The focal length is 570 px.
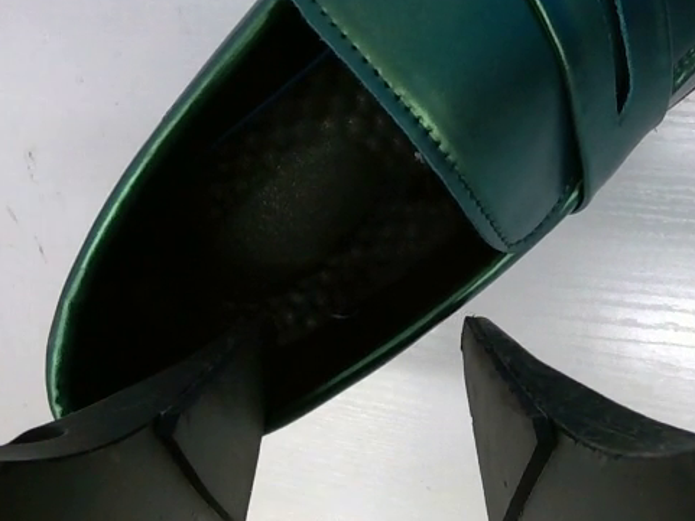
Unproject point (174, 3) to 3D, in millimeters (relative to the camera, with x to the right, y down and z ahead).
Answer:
(-63, -93, 210)

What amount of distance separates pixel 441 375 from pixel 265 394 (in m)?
0.102

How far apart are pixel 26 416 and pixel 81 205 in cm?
12.4

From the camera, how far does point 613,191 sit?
0.618 feet

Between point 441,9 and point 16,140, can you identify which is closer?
point 441,9

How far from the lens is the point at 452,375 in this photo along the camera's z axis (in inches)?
8.93

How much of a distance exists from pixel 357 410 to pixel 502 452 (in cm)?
14.0

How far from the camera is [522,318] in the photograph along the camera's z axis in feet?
0.694

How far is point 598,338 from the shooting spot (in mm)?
206

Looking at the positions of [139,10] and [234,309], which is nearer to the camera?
[234,309]

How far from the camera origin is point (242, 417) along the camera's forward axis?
12.5 centimetres

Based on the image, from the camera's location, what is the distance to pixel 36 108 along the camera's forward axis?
23.9 centimetres

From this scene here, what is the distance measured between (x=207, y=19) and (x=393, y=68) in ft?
0.447

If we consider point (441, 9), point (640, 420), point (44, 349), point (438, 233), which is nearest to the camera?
point (640, 420)

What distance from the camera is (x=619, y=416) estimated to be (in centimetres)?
7.8

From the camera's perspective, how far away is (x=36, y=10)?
0.739 ft

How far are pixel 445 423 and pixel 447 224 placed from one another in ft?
0.421

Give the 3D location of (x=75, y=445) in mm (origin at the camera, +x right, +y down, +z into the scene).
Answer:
(-32, 22, 68)

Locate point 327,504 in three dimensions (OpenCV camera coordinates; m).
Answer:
(-0.009, 0.114, 0.265)

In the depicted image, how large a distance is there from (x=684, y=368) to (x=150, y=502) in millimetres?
194

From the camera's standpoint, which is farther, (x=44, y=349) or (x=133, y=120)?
(x=44, y=349)

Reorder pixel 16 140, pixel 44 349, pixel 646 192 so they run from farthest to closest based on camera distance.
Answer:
1. pixel 44 349
2. pixel 16 140
3. pixel 646 192

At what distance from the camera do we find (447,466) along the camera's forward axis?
24.1 cm
